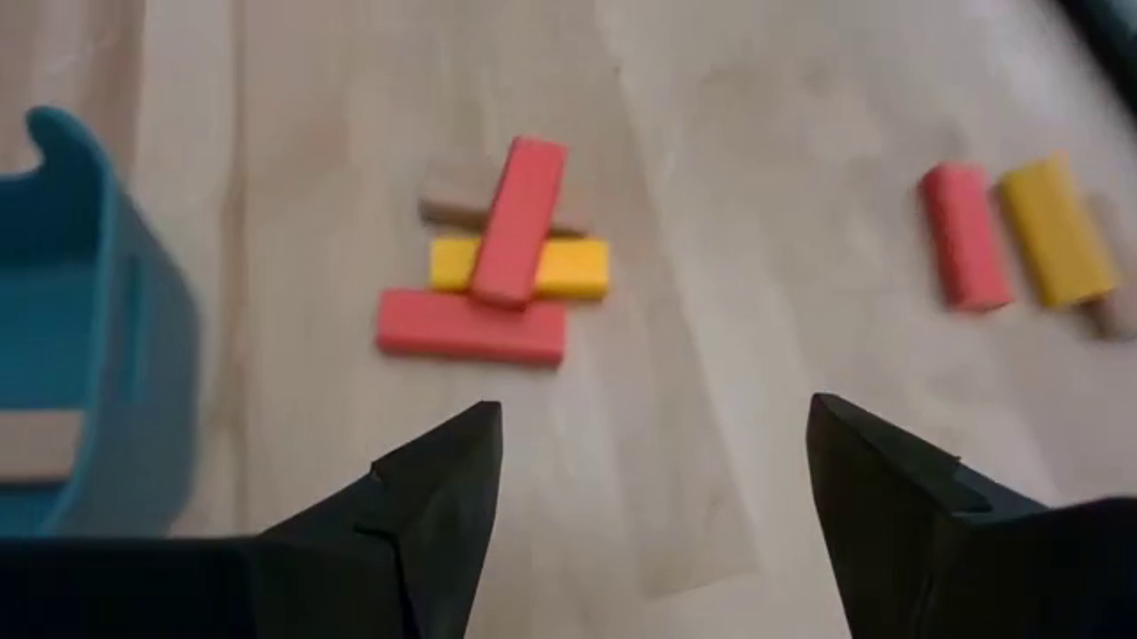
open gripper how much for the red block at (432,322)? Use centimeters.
About 2 centimeters across.
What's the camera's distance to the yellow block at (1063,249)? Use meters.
The yellow block at (1063,249) sits about 0.27 meters away.
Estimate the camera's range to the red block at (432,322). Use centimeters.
The depth is 23 centimeters.
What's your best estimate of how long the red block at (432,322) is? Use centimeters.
It comes to about 7 centimeters.
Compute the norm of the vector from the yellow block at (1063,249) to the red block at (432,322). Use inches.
My estimate is 12 inches.
